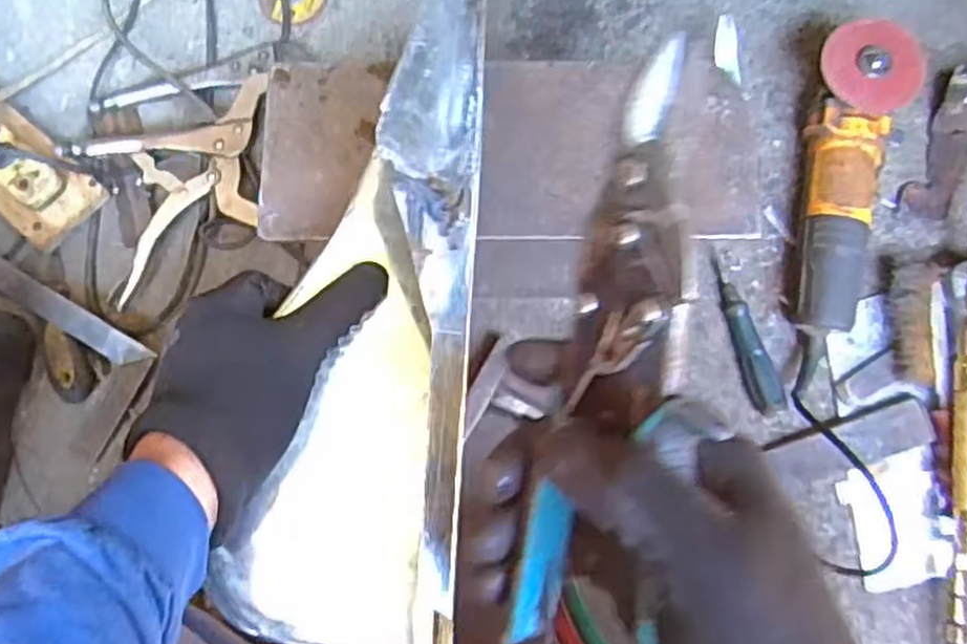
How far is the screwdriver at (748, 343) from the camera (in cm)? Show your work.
Opposite edges: (710, 251), (783, 411)
Real span parallel to the image plane ≈ 16.2 cm
Span in pixels = √((783 - 710)² + (411 - 251)²) = 176 px
Focal length ≈ 780 px
Depth = focal length × real span / span in pixels = 780 × 16.2 / 176 = 71.8 cm
